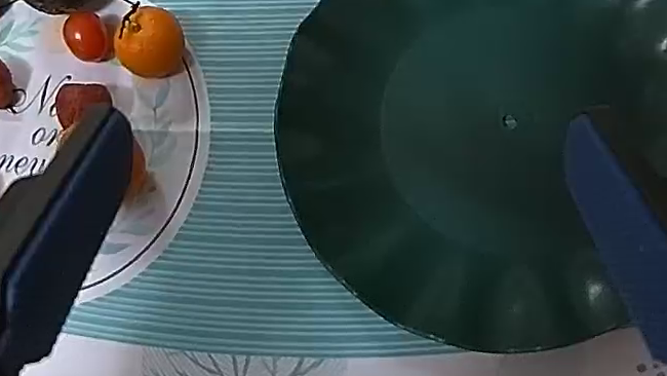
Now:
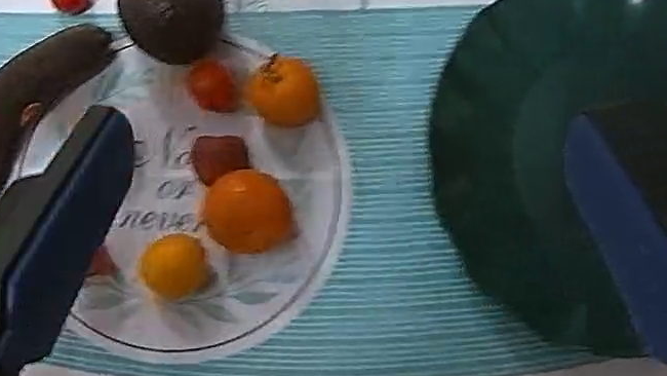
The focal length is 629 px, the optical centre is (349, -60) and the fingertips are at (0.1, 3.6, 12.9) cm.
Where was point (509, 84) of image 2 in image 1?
[382, 42]
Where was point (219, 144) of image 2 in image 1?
[81, 92]
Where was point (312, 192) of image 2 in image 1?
[171, 145]
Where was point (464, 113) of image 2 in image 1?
[324, 70]
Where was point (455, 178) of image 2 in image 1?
[306, 139]
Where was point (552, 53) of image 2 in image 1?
[435, 11]
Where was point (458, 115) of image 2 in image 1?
[316, 72]
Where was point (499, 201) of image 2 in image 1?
[358, 168]
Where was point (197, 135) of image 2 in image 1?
[66, 83]
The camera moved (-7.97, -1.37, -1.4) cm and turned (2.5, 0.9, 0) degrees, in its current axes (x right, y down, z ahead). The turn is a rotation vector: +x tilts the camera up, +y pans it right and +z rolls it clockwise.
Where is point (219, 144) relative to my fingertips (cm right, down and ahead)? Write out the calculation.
In image 1: (81, 92)
Lens distortion: too large to triangulate
Depth: about 31.1 cm
Right of the camera: about -6.8 cm
Down from the camera: about 10.6 cm
Offset = (right, down, depth) - fingertips = (-6.8, 10.6, 31.1) - (0.1, 3.6, 12.9) = (-6.9, 7.0, 18.2) cm
Is that point where the fingertips would close? no
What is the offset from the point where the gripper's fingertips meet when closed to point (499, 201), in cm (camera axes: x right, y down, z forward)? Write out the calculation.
In image 1: (358, 168)
Lens distortion: too large to triangulate
Depth: about 30.2 cm
Right of the camera: about 7.8 cm
Down from the camera: about 13.6 cm
Offset = (right, down, depth) - fingertips = (7.8, 13.6, 30.2) - (0.1, 3.6, 12.9) = (7.7, 10.0, 17.3) cm
Is that point where the fingertips would close? no
